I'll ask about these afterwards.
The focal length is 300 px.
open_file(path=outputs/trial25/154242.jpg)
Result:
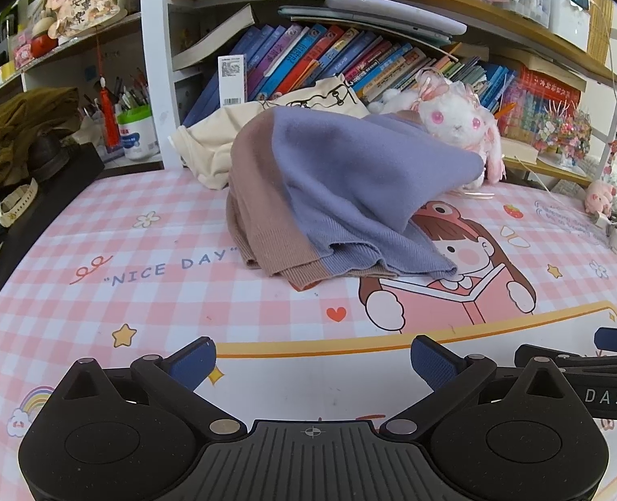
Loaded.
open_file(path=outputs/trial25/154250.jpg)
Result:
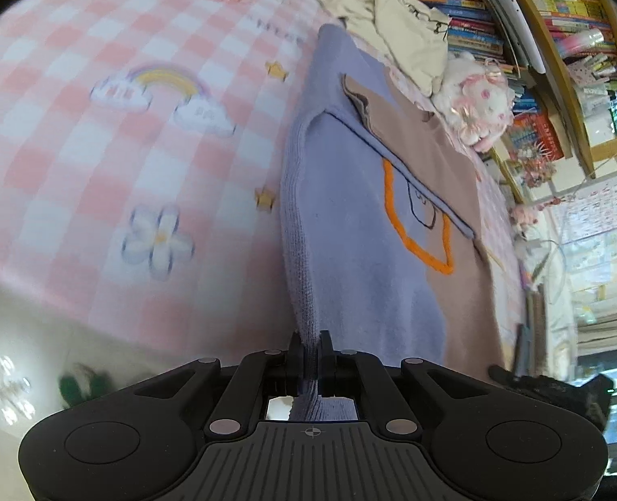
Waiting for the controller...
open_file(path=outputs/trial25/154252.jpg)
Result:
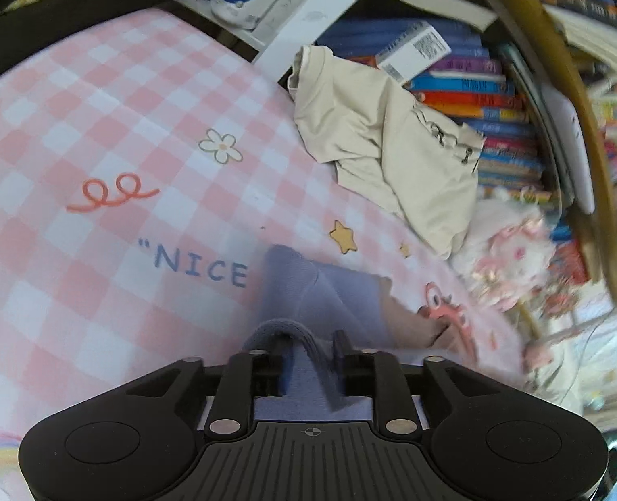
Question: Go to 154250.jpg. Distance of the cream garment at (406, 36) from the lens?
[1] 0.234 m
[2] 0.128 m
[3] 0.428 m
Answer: 3

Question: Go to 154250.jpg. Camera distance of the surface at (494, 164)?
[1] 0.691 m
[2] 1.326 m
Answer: 1

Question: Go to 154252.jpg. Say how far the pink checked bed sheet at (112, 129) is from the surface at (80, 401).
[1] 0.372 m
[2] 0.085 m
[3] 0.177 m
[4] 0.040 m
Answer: 3

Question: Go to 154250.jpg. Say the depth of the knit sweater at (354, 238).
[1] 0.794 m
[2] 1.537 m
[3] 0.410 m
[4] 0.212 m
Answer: 4

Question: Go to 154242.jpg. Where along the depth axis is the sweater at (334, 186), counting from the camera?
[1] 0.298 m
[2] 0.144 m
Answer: 1

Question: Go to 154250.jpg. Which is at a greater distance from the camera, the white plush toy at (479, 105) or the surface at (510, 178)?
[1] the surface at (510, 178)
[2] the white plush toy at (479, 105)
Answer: 1

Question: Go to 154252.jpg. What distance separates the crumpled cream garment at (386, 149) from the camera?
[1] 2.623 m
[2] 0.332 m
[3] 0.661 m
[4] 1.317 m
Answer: 2

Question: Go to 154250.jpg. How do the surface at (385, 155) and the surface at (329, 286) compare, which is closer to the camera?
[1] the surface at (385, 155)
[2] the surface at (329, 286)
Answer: 2

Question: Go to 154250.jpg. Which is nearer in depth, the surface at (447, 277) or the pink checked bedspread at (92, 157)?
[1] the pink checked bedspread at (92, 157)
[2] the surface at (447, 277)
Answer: 1

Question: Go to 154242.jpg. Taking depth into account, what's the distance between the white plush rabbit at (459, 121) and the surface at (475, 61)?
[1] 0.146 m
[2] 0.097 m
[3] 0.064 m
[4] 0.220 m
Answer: 4

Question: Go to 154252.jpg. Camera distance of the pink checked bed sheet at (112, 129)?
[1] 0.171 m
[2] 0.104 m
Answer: 1

